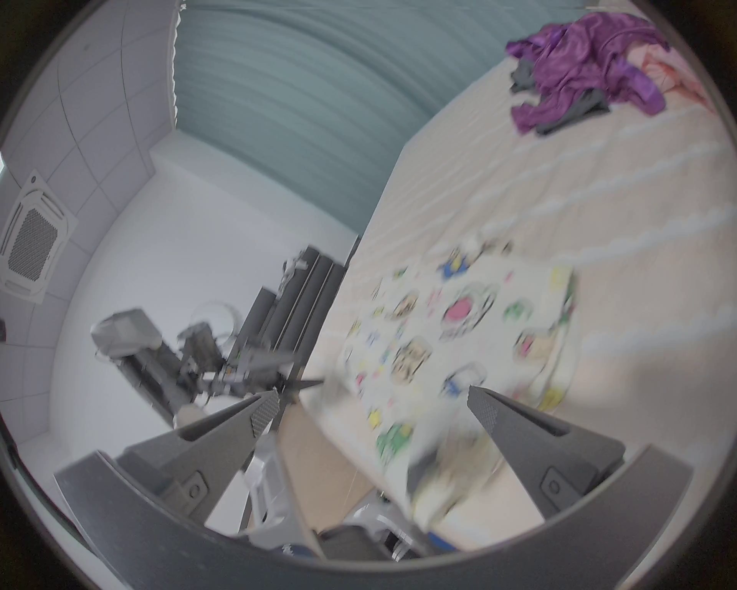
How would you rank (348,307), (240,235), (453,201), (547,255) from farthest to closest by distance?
(240,235) > (348,307) > (453,201) > (547,255)

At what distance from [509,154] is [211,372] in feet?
1.999

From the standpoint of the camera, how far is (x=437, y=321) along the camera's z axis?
0.213m

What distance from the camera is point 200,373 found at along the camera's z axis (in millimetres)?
244

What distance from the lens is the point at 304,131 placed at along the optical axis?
136.3 centimetres

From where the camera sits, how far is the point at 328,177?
178.7 centimetres

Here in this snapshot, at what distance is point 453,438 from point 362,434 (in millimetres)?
151

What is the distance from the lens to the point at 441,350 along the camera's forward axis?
7.48 inches

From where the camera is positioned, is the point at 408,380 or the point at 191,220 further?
the point at 191,220

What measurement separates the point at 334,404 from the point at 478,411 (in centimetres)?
31.1

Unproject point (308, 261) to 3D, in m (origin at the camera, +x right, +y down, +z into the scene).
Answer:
(-0.622, -0.364, 2.002)

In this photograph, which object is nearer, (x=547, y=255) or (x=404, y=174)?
(x=547, y=255)

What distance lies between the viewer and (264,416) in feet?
0.249

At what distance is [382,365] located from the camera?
0.257 m

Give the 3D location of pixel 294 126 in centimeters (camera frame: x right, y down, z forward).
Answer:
(-62.7, -146.0, 132.5)

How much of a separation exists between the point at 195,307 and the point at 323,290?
4.422 ft

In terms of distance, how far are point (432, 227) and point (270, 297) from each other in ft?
5.953

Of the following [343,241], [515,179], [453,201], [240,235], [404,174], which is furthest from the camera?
[343,241]

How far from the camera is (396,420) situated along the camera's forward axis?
190 mm

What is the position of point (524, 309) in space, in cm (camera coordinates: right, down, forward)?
(12.1, 1.0, 12.9)

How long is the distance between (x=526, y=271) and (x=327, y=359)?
438 millimetres

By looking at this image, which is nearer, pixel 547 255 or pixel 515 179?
pixel 547 255

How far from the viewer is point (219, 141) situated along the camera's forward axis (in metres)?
1.476
